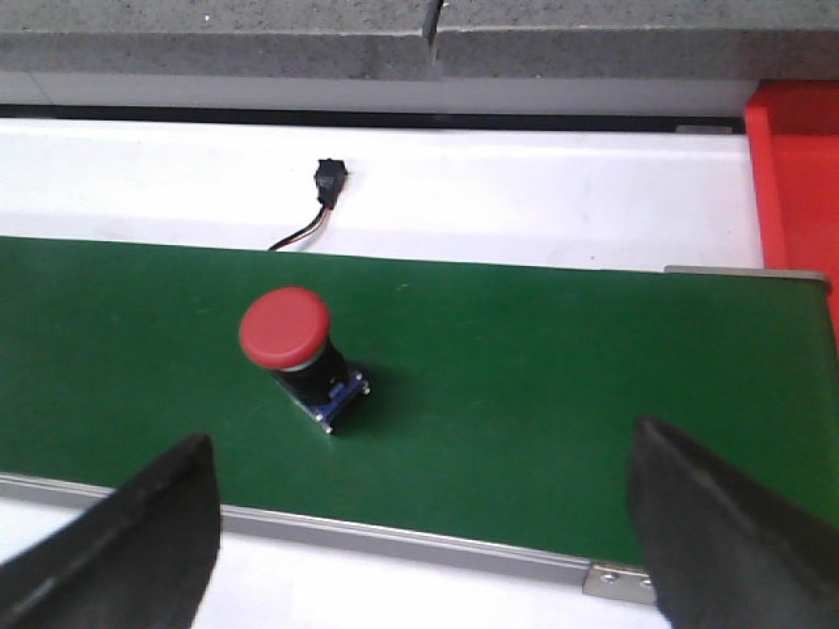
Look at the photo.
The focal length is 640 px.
Q: Of two statements, 'the red tray @ (791, 114) is left of the centre' and 'the red tray @ (791, 114) is right of the centre', which is false, the first or the second?
A: the first
Q: Stitching this image onto the left end of a panorama, would the red button @ (283, 330) sit nearer the stitch line than the far edge?
A: no
